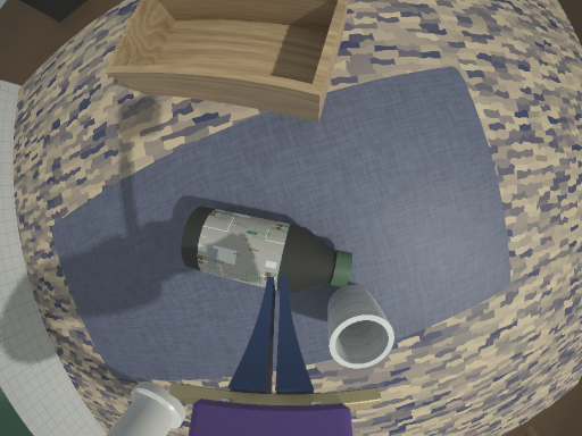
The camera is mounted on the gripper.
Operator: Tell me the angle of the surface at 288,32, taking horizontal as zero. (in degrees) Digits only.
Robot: 1
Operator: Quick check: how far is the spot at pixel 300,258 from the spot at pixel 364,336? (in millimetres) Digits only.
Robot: 103
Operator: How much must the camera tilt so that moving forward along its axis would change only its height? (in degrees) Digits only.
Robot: 8
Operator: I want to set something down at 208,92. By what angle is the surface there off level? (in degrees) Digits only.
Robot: 90
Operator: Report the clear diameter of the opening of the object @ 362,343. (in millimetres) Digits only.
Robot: 42
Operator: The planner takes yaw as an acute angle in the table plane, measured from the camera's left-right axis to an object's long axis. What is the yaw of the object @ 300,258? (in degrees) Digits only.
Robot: 11
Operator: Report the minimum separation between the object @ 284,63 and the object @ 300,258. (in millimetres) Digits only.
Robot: 95
